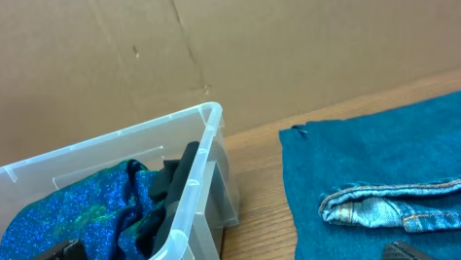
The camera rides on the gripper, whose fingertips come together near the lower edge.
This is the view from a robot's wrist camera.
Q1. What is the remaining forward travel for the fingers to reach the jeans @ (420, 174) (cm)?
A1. 18.2

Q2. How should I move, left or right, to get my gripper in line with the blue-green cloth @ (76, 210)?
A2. left

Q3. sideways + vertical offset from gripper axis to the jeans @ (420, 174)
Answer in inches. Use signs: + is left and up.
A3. [-6.8, -3.1]

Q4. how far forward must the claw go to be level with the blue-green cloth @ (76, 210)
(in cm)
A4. 21.0

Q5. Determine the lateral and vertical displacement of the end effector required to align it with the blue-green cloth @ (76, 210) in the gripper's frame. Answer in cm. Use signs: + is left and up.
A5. [17.4, -14.3]

